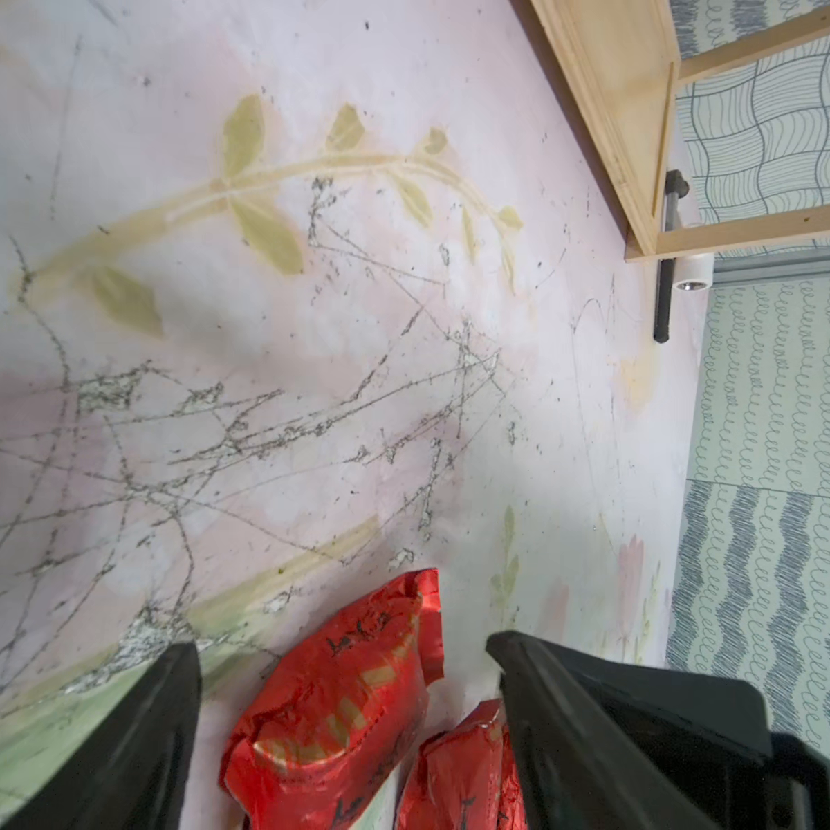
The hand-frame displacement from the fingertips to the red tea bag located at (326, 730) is 1 centimetre left, 5 centimetres down and 2 centimetres forward.
